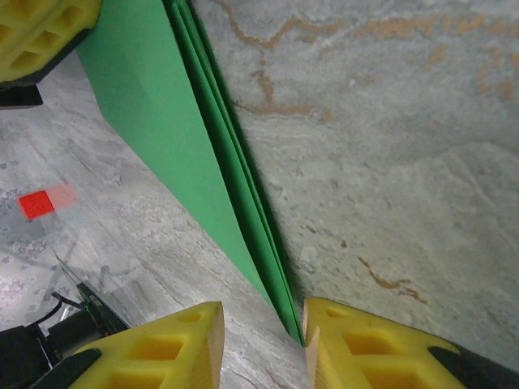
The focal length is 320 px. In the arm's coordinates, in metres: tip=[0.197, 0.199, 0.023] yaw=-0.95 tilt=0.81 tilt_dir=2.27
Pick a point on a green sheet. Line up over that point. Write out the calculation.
Green sheet: pixel (170, 109)
Going straight down, the gripper lands at: (282, 300)
Gap right in the picture ≈ -0.049 m
Gap up in the picture ≈ 0.052 m
Picture right, in the arm's axes = (cos(yaw), sin(yaw)) = (cos(-0.95), sin(-0.95)) = (0.582, -0.813)
Picture up, in the arm's axes = (-sin(yaw), cos(yaw)) = (0.813, 0.582)
Move = gap right · picture right + gap up · picture up = -0.049 · (0.582, -0.813) + 0.052 · (0.813, 0.582) = (0.014, 0.070) m
New position = tip + move = (0.197, 0.199) + (0.014, 0.070) = (0.211, 0.269) m
Length of the move = √(0.014² + 0.070²) = 0.071 m
Lined up to begin with (within 0.02 m)? 0.071 ≥ 0.02, so no
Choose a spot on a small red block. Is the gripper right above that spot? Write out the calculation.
Small red block: pixel (35, 204)
Going straight down, the gripper lands at: (282, 300)
Gap right in the picture ≈ -0.404 m
Gap up in the picture ≈ -0.120 m (measured parallel to the ground, though from here the point appears above the landing spot)
Picture right, in the arm's axes = (cos(yaw), sin(yaw)) = (cos(-0.95), sin(-0.95)) = (0.582, -0.813)
Picture up, in the arm's axes = (-sin(yaw), cos(yaw)) = (0.813, 0.582)
Move = gap right · picture right + gap up · picture up = -0.404 · (0.582, -0.813) + (-0.120) · (0.813, 0.582) = (-0.333, 0.259) m
New position = tip + move = (0.197, 0.199) + (-0.333, 0.259) = (-0.136, 0.458) m
Length of the move = √((-0.333)² + 0.259²) = 0.422 m
Lined up (within 0.02 m)? 0.422 ≥ 0.02, so no
